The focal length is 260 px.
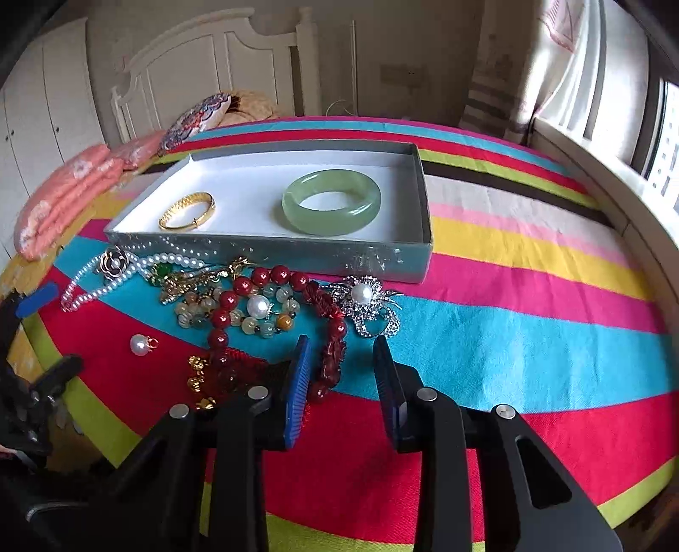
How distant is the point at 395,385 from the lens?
0.273ft

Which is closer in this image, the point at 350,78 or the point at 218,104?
the point at 218,104

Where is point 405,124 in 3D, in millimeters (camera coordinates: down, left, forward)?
(-291, -120, 415)

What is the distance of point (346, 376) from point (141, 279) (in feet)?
0.615

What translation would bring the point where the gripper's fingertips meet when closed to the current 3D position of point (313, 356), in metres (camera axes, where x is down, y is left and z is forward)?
(0.002, 0.015, 0.002)

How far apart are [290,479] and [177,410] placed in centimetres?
6.2

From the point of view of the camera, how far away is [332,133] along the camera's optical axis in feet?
1.242

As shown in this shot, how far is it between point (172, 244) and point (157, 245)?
0.069 ft

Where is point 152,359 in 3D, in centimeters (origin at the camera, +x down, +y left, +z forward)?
(5.0, 11.9, 12.9)

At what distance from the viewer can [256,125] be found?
1.529 feet

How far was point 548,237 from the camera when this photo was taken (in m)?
0.192

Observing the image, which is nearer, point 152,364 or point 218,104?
point 152,364

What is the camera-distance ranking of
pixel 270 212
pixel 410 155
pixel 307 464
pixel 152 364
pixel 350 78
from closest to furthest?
pixel 307 464 < pixel 152 364 < pixel 270 212 < pixel 410 155 < pixel 350 78

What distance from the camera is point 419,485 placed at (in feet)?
0.280

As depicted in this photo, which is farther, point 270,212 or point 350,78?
point 350,78

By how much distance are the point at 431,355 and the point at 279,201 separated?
0.598 ft

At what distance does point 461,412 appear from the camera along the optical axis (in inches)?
2.79

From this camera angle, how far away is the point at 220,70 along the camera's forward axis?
87.0cm

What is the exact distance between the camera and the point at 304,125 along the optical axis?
0.426 meters

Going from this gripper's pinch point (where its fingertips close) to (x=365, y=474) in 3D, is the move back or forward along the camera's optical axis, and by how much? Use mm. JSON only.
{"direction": "back", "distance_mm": 37}

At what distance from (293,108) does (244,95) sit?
243 mm

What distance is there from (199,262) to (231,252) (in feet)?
0.109

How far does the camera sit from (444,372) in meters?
0.122

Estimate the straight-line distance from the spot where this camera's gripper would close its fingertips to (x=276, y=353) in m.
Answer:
0.036

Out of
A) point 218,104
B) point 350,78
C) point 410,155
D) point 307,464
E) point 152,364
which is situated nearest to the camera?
point 307,464

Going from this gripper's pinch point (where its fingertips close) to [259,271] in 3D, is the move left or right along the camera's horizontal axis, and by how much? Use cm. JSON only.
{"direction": "left", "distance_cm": 5.1}

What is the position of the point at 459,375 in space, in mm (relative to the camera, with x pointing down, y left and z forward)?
(49, -61, 120)
